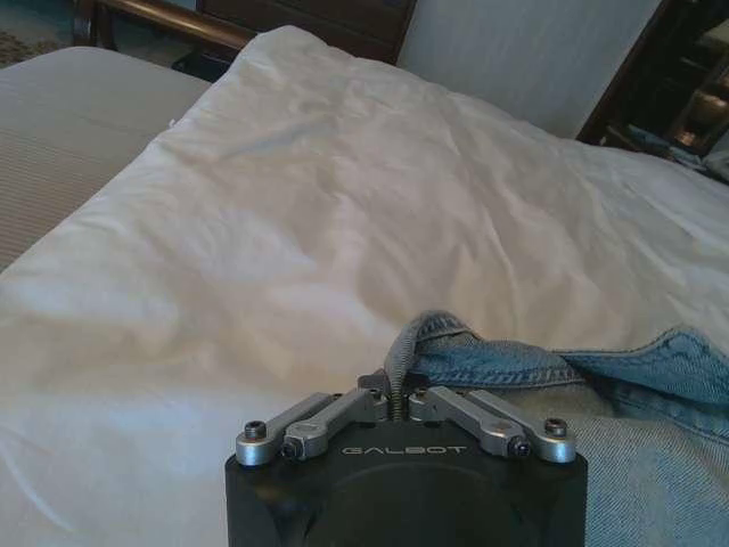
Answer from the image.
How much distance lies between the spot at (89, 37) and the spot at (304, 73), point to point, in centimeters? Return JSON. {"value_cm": 70.5}
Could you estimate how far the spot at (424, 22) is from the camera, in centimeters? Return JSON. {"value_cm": 300.0}
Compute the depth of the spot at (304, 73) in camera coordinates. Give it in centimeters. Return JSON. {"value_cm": 93.0}
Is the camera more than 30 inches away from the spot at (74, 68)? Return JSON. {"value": true}
